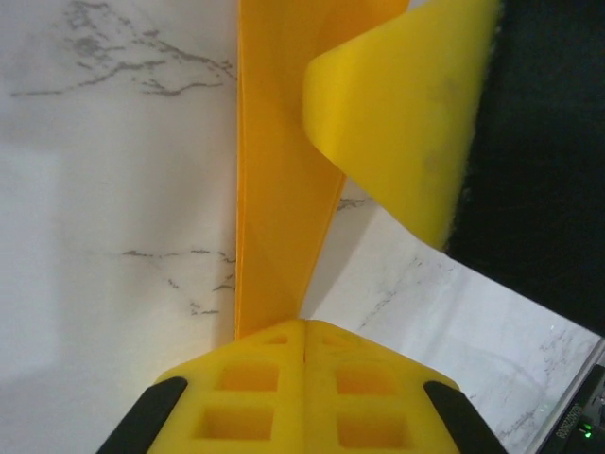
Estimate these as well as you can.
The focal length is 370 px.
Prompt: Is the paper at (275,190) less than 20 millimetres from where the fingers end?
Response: No

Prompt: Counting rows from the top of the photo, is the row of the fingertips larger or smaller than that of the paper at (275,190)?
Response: Larger

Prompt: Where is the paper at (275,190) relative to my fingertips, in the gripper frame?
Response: Left: 7 millimetres, up: 39 millimetres, forward: 6 millimetres

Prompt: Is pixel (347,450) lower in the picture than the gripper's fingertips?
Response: Yes

